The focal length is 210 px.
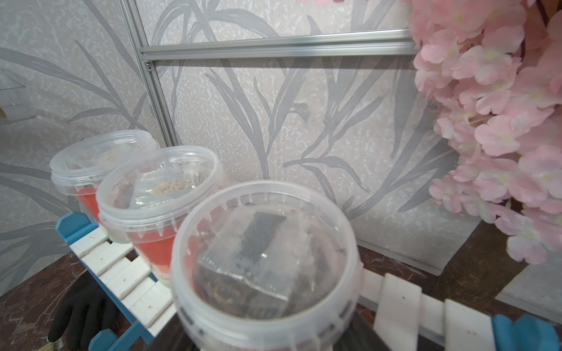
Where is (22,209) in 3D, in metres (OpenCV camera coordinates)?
(-0.624, 0.077, 0.465)

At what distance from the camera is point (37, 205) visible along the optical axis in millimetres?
486

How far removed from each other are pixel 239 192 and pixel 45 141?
0.68 meters

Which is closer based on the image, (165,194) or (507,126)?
(165,194)

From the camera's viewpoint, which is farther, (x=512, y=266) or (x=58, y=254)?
(x=58, y=254)

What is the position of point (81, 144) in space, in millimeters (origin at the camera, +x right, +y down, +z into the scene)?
(-156, -23, 155)

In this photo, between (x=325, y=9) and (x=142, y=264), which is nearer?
(x=142, y=264)

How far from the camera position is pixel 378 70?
381mm

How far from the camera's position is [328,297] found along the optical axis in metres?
0.06

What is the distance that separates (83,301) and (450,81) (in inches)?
25.11

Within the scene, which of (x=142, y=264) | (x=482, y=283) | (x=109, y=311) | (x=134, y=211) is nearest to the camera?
(x=134, y=211)

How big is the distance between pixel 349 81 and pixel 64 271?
2.424 feet

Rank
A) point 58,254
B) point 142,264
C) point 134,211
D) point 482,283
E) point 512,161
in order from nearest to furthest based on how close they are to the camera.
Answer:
point 134,211 < point 142,264 < point 512,161 < point 482,283 < point 58,254

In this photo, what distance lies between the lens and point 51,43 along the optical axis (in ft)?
1.51

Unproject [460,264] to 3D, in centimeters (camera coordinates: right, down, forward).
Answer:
(23.4, 10.9, 29.4)

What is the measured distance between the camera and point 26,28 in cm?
42.3

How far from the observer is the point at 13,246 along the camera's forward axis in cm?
46.1

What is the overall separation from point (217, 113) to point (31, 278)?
1.893 feet

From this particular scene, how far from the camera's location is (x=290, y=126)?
50.8 cm

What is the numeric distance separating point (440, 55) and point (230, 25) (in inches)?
16.38

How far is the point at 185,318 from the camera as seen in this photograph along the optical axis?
0.204 ft

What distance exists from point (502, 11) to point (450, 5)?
3.4cm

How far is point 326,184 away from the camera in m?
0.53
